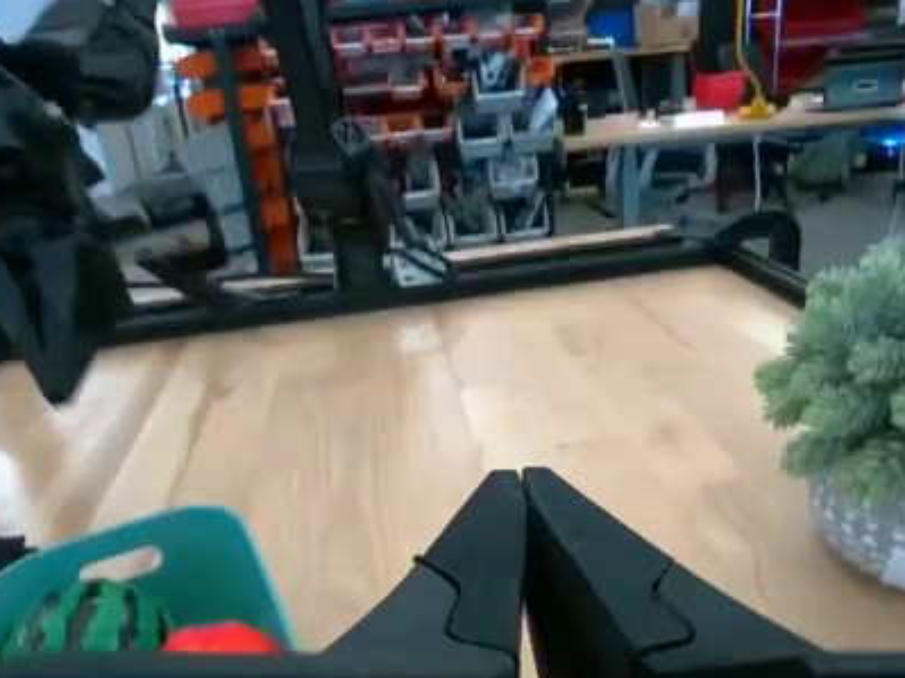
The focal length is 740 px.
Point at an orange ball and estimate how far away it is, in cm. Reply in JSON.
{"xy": [227, 633], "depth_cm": 24.6}
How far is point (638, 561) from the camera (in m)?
0.07
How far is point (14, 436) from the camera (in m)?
0.53
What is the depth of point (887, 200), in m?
3.71
